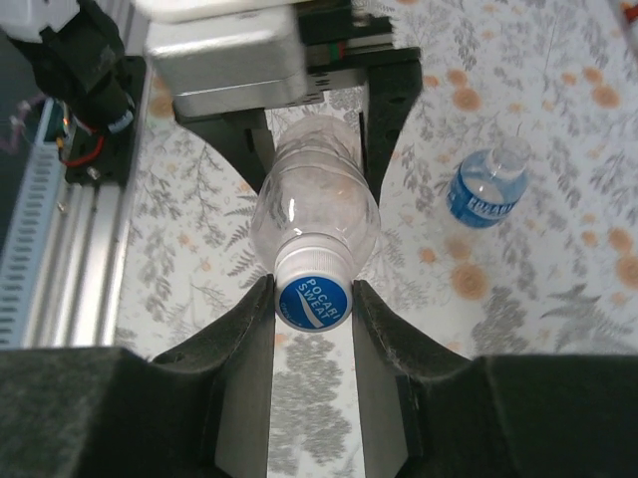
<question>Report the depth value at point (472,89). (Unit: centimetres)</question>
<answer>54.6 cm</answer>
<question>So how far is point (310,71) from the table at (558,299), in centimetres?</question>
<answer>40.7 cm</answer>
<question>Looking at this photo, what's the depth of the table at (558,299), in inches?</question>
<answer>17.0 in</answer>
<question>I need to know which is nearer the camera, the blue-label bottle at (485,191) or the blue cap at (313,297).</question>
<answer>the blue cap</answer>
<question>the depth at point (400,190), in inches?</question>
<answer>18.8 in</answer>
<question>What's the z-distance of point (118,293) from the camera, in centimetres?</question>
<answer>41.4 cm</answer>
